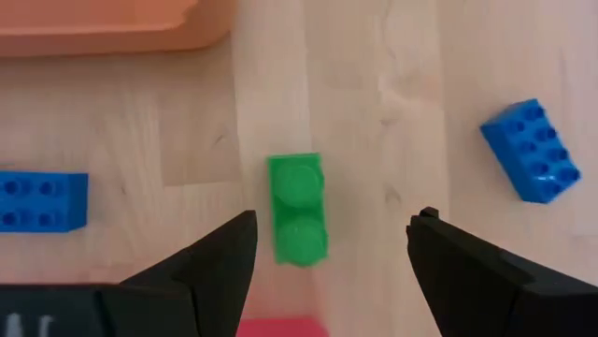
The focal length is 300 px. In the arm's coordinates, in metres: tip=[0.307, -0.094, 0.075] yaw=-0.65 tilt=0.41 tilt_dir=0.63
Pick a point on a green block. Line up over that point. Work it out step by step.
Green block: at (298, 208)
Going straight down, the gripper lands at: (308, 208)
Error right in the image ≈ -0.006 m
Error up in the image ≈ -0.001 m
Image right, in the arm's axes = (cos(yaw), sin(yaw)) = (cos(-0.65), sin(-0.65)) = (0.796, -0.605)
Image up, in the arm's axes = (-sin(yaw), cos(yaw)) = (0.605, 0.796)
Move = error right × image right + error up × image up = -0.006 × (0.796, -0.605) + (-0.001) × (0.605, 0.796) = (-0.005, 0.003) m
Target = tip + move = (0.307, -0.094) + (-0.005, 0.003) = (0.302, -0.091) m
Distance to move = √((-0.005)² + 0.003²) = 0.006 m
Lined up before moving (within 0.02 m)? 0.006 < 0.02, so yes
